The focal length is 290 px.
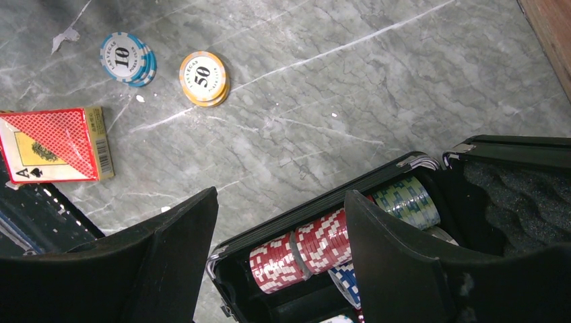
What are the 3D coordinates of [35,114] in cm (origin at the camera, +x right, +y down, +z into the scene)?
(-22.3, -4.0, 25.2)

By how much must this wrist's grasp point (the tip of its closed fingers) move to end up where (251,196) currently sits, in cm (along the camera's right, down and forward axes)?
(-3.0, 1.4, 11.9)

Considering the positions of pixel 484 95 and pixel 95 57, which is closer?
pixel 484 95

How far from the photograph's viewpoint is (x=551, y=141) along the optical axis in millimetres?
141

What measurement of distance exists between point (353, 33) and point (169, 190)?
0.214 m

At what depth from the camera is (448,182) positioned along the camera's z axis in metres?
0.205

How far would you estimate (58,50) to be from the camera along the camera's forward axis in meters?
0.258

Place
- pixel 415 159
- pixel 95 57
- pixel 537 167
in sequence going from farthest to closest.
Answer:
pixel 95 57
pixel 415 159
pixel 537 167

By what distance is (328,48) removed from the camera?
232 millimetres

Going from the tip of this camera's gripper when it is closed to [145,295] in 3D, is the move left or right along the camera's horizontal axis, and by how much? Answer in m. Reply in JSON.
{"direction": "left", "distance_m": 0.033}

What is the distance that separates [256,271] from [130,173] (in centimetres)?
15.3

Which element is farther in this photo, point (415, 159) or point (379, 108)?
point (379, 108)

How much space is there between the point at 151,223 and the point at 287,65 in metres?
0.178

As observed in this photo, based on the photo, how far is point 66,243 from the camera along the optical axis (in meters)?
0.303

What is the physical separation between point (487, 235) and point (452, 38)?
148mm

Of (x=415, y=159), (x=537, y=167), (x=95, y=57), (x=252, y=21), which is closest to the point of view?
(x=537, y=167)

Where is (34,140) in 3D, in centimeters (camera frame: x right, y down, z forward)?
(-22.8, -1.7, 25.7)

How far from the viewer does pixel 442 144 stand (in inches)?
9.36

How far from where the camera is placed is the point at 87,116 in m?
0.249

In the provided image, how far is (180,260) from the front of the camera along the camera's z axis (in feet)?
0.333

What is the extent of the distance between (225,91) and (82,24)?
140 mm

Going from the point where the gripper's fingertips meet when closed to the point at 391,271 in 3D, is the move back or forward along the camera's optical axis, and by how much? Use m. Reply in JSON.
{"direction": "back", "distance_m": 0.069}

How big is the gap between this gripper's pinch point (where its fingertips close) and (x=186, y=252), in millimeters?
56

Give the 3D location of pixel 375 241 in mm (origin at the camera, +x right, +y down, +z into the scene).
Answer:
(28, 27, 96)

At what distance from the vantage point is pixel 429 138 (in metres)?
0.238

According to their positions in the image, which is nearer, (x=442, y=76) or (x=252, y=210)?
(x=442, y=76)

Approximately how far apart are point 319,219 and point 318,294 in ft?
0.282
